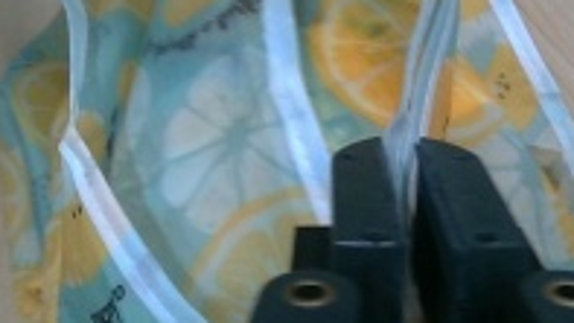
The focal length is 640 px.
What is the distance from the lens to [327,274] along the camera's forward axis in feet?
0.24

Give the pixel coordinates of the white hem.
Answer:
(426, 65)

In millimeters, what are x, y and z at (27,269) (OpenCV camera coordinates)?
(-87, 37, 225)

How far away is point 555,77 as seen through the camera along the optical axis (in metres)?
0.29

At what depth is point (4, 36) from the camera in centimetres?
29.0

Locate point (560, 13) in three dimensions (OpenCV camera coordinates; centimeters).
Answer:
(14.1, -7.6, 31.2)

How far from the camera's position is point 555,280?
0.07 metres

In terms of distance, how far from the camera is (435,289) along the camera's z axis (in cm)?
8.3

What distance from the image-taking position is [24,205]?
9.43 inches

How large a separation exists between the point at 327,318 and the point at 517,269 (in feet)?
0.08

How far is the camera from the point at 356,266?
78mm

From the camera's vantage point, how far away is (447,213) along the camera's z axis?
0.08m
